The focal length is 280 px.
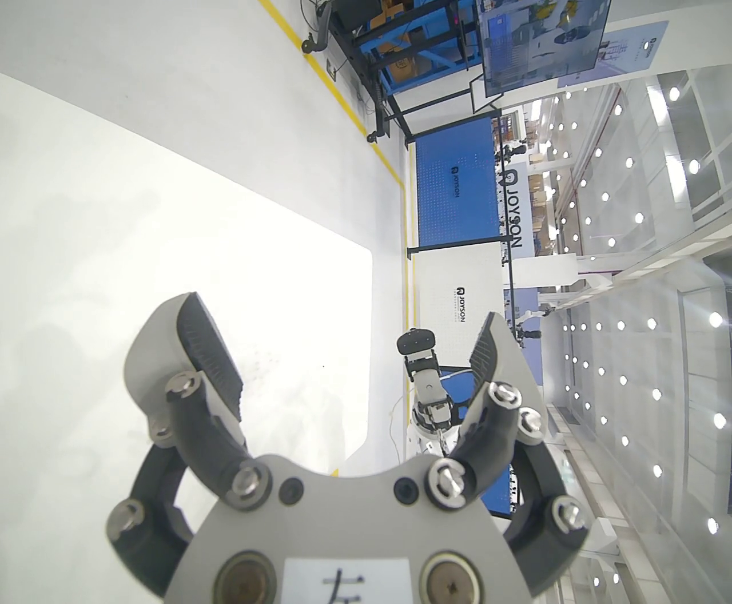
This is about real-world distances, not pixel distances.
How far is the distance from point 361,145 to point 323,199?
888mm

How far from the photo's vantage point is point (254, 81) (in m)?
1.364

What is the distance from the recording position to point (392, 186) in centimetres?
310.1

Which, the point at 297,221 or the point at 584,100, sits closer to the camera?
the point at 297,221

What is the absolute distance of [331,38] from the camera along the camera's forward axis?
200.3 centimetres

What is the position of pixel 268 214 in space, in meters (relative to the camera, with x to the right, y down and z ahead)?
(-0.154, -0.156, 0.480)

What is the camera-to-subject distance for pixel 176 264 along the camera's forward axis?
34.0 centimetres

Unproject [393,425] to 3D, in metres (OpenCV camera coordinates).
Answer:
(0.412, 1.337, 2.967)

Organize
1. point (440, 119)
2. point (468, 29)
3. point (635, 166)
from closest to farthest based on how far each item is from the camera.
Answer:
point (468, 29) < point (440, 119) < point (635, 166)

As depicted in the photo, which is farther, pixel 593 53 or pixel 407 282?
pixel 407 282

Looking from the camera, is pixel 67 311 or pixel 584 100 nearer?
pixel 67 311

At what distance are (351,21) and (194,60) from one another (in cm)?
132.4

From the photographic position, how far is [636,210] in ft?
13.606

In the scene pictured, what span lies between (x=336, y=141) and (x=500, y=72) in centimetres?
142.4

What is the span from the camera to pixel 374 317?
261.2cm

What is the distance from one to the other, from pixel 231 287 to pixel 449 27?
2734 mm

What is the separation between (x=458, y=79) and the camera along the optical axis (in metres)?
2.680

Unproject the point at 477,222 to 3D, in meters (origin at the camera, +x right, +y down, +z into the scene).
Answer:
(1.426, -0.943, 3.176)

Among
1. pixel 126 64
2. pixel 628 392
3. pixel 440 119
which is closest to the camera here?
pixel 126 64

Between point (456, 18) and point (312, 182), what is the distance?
1522 mm

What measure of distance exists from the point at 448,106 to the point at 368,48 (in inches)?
54.31

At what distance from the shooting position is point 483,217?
10.303 feet

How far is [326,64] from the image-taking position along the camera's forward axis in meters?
1.937
